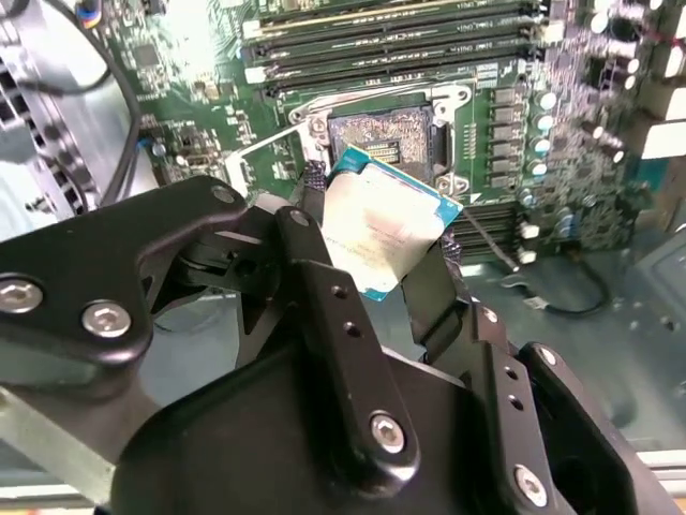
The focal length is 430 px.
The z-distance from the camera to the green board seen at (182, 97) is 241 mm.
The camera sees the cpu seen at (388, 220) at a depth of 144 mm.
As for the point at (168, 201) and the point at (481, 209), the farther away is the point at (481, 209).
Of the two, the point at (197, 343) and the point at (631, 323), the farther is the point at (197, 343).
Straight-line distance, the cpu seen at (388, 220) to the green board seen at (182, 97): 164 mm.
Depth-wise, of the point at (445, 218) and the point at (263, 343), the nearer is the point at (263, 343).
